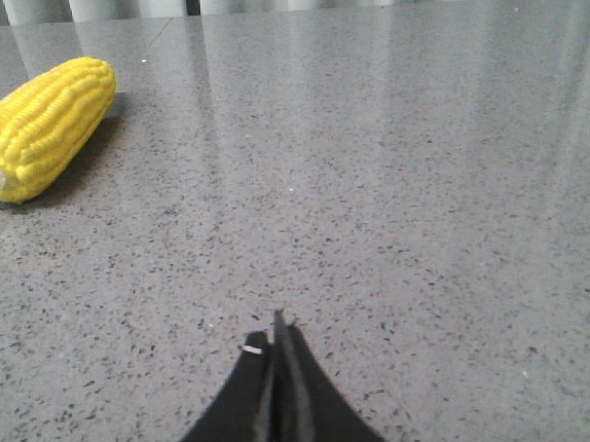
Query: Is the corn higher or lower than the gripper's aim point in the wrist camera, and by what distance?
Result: 0.019 metres up.
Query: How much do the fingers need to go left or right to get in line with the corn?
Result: It comes to 0.131 metres to the left.
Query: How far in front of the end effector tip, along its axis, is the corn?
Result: Roughly 0.158 metres ahead of the tips.
